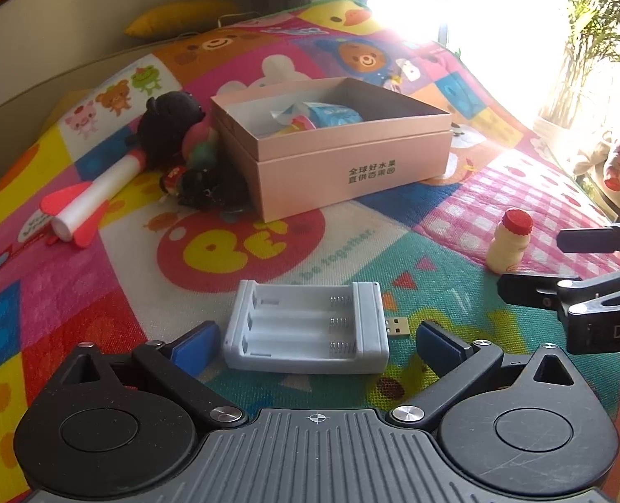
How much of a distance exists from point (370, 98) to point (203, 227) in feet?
0.889

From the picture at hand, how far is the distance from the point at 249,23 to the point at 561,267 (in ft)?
2.557

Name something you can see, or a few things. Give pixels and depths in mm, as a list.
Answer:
- toy rocket (92,192): 246 mm
- pink open box (336,150): 224 mm
- white battery charger (307,328): 142 mm

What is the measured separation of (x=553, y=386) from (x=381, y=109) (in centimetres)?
36.2

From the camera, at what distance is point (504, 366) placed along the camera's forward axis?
8.0cm

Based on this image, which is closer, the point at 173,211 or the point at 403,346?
the point at 403,346

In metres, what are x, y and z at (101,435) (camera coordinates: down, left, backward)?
(0.038, 0.044, -0.045)

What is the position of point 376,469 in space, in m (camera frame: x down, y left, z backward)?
(0.039, -0.011, -0.044)

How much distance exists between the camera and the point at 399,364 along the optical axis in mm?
140

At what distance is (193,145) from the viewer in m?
0.284

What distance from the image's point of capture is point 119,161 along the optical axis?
0.969 ft

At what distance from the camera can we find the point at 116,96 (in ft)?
1.167

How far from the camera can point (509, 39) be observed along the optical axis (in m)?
1.459

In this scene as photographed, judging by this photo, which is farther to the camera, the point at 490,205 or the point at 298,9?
the point at 298,9

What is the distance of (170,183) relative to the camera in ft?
0.862

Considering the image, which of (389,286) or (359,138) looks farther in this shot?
(359,138)

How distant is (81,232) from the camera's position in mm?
224

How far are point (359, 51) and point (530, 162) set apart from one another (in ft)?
1.117
